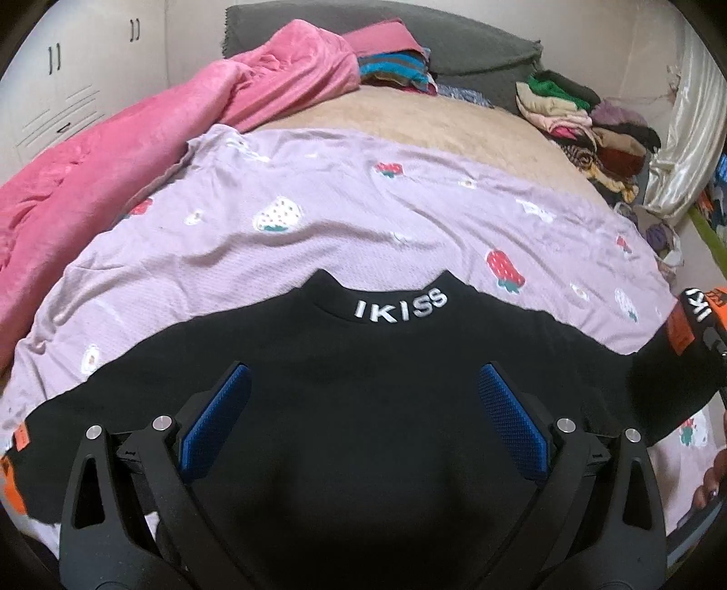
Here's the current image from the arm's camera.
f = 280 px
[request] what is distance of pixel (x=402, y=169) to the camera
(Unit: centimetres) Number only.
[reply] 47.8
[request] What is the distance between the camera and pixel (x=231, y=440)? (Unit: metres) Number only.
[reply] 0.162
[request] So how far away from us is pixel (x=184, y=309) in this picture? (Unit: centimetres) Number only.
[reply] 23.1
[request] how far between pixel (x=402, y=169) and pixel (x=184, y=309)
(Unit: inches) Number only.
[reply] 16.7
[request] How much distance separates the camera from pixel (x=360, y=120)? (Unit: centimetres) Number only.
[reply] 71.7
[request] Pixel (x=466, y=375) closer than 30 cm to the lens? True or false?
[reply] True
